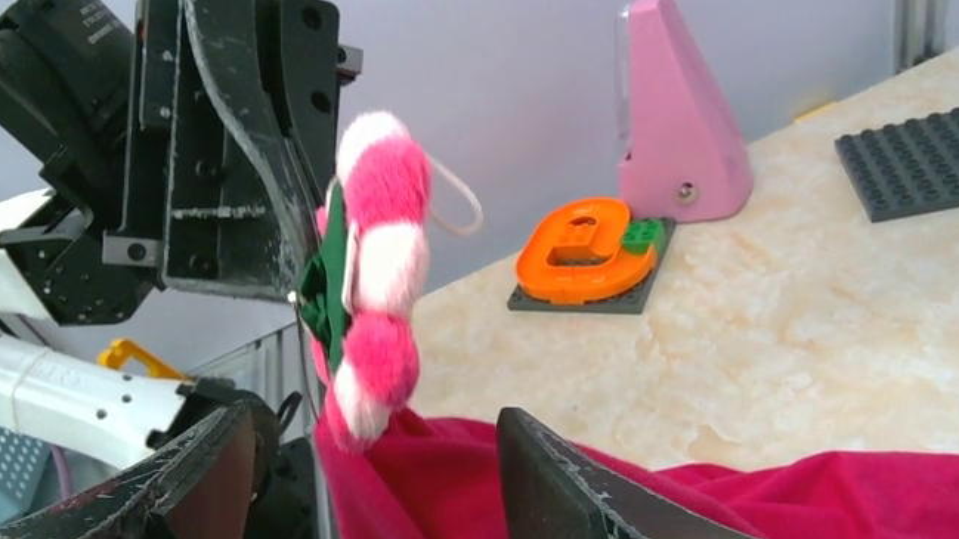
### Advance the TCP 0.12 meters along its approach direction: would it remain short of the garment located at (859,507)?
no

### How far to the side of the end effector does the garment located at (859,507) lie?
0.251 meters to the right

